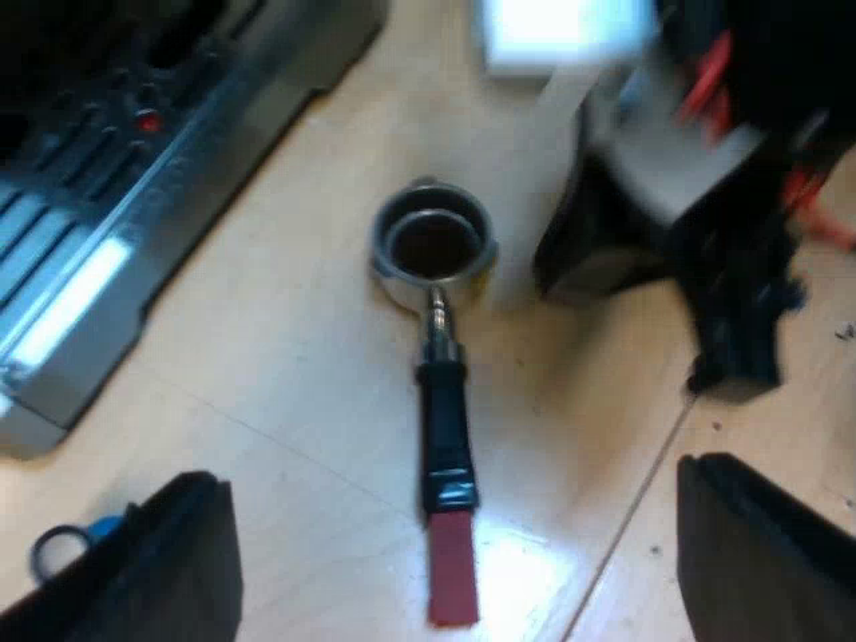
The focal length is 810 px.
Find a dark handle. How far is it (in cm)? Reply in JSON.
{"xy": [450, 491], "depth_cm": 36.0}
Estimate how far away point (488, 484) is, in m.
0.385
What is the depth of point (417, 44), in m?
0.472
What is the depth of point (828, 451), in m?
0.394
